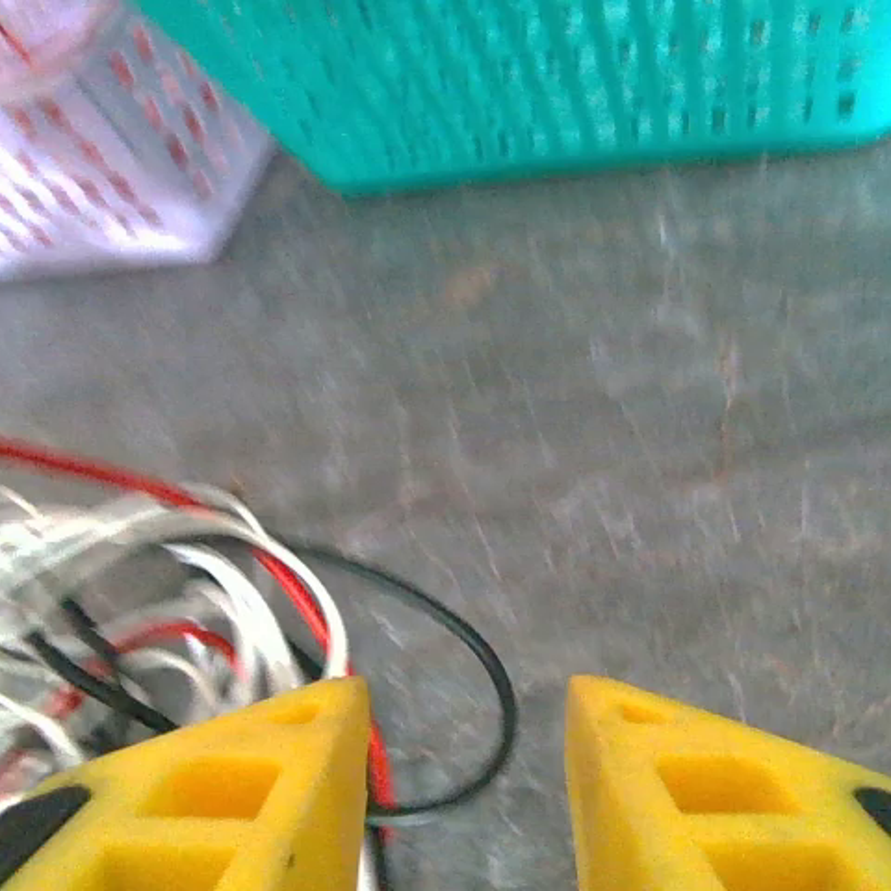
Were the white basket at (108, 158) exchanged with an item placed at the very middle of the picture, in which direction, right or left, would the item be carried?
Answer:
left
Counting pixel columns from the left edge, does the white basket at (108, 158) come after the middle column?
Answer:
no
